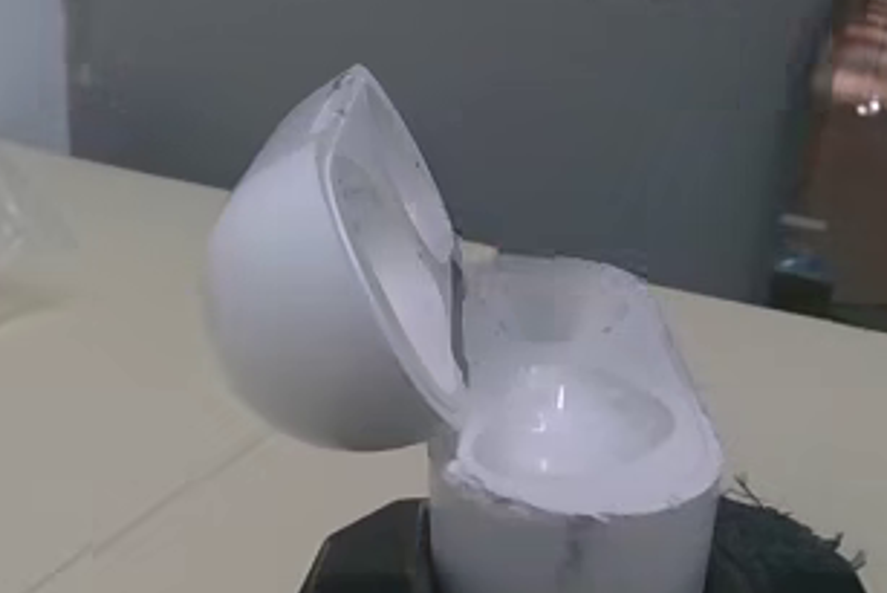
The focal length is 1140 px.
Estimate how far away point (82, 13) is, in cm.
82.3
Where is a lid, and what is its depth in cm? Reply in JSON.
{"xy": [330, 261], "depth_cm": 7.4}
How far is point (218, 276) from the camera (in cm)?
7.7
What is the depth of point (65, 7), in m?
0.826
